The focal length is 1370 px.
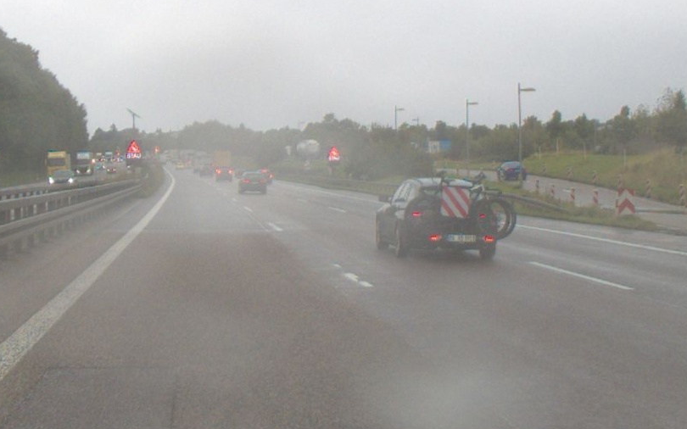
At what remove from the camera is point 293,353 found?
11.9 metres

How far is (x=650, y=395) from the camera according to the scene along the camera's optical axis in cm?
992

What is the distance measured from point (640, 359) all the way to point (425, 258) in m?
12.2

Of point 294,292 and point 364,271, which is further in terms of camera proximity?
point 364,271

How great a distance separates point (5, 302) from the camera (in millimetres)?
16137

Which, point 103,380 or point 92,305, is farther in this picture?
point 92,305

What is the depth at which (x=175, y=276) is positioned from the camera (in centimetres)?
2042

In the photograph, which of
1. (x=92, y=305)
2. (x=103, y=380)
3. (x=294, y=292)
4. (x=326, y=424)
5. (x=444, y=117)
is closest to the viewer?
(x=326, y=424)

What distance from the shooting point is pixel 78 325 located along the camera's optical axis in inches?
542

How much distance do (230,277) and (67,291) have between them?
3189 mm

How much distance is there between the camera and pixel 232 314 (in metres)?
15.1

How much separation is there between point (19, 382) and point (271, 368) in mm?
2015

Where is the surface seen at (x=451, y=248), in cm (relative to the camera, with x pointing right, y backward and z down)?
(191, -2471, 58)

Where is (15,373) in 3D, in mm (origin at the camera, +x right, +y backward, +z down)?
(-2488, -10274, 1154)

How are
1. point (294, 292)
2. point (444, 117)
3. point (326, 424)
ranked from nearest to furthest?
point (326, 424) < point (294, 292) < point (444, 117)

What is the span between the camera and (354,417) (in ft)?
29.1

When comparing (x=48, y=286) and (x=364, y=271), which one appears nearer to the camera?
(x=48, y=286)

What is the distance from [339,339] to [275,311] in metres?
2.51

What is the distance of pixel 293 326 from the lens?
551 inches

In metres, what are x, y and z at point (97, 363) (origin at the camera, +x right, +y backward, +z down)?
(-1.99, -11.01, 1.15)

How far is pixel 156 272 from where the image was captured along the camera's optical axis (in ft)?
69.9

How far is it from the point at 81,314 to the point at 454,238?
9.91 meters

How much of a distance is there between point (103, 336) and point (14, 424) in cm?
460
